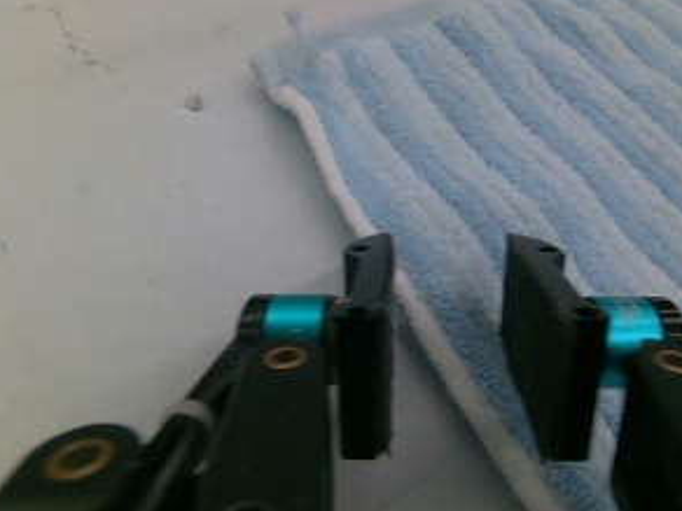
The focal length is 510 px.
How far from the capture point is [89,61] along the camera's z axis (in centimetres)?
15.8

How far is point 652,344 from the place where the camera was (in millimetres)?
67

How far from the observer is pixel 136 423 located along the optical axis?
0.337 ft

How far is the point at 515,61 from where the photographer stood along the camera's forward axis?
159 mm

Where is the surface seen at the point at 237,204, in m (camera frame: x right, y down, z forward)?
(-0.025, -0.013, 0.130)

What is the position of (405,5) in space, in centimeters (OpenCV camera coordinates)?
(2.3, -8.7, 17.4)

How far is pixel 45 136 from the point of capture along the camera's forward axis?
14.2 cm

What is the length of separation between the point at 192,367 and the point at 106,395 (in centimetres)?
1.7

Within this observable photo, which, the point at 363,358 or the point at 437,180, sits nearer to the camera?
the point at 363,358

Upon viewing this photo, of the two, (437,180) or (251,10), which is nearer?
(437,180)

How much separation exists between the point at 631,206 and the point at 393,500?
9.7 centimetres

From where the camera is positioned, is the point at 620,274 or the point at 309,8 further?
the point at 309,8

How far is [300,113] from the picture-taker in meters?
0.143

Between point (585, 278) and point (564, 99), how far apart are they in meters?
0.072

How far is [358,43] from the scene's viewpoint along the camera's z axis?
0.536 ft

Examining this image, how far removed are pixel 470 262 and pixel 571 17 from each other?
125 millimetres

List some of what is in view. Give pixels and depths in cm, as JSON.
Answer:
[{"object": "white hem", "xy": [435, 334], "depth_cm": 9.5}]

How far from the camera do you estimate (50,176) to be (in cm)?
13.5
